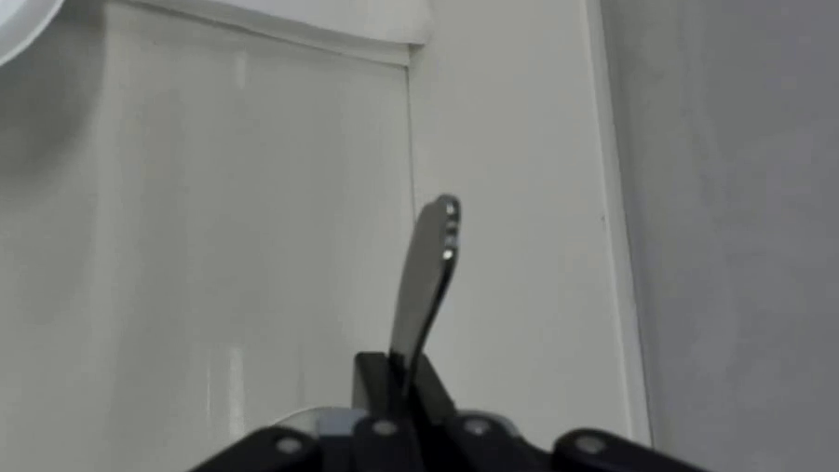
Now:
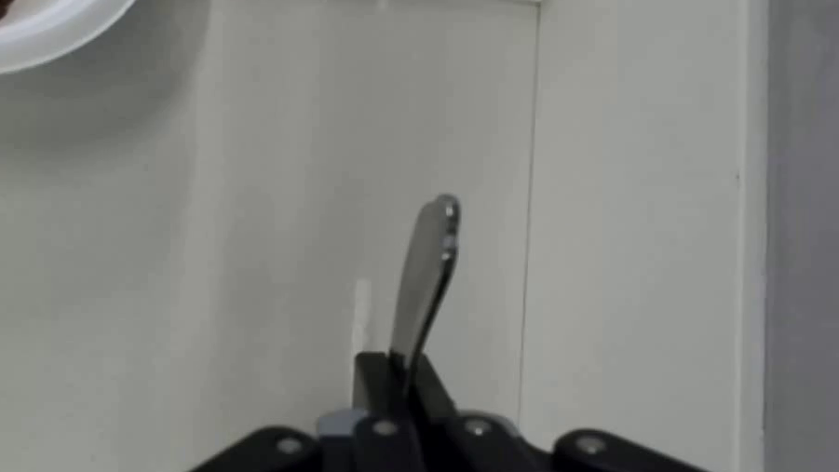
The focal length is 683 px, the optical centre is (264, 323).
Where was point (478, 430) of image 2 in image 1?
on the gripper
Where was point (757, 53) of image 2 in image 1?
[603, 109]
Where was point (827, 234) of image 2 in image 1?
[681, 265]
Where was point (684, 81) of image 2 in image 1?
[545, 134]
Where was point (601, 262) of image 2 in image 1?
[488, 301]
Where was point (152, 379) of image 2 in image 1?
[63, 448]
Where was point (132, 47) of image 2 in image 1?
[26, 88]
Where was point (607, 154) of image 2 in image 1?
[483, 201]
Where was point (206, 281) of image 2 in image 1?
[116, 336]
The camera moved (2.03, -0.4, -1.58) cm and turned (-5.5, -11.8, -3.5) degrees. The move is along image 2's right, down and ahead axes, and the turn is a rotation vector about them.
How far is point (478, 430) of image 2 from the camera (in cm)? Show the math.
Same point in image 1: it moves with the camera, so can't triangulate
Estimated depth ≈ 12.7 cm
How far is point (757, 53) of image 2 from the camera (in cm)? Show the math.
Same point in image 1: (603, 109)
Lens distortion: small
With the camera's turn undone = (603, 109) rotated by (5.5, 11.8, 3.5) degrees = (838, 27)
Shift in x = 838 − 757 = 81 px
Pixels from centre = 838 − 264 = 574 px
Depth = (focal length × move right − pixels from centre × move ahead) / shift = (683 × 2.03 − 574 × (-1.58)) / 81 = (1386.49 − (-906.92)) / 81 = 2293.41 / 81 = 28.3 cm
